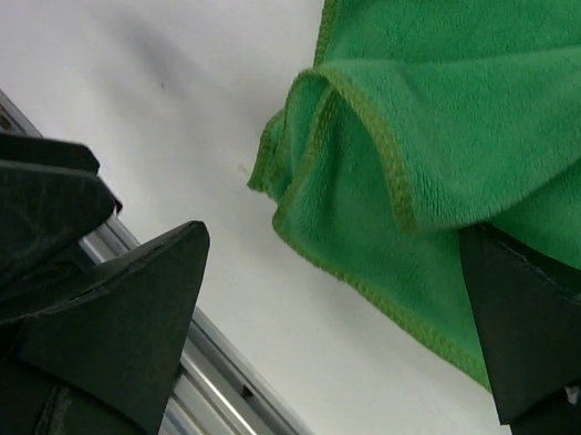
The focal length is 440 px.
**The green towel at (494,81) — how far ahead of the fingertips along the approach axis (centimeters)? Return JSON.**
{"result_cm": 2.1}

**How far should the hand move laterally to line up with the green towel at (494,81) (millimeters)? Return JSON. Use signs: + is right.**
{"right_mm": 48}

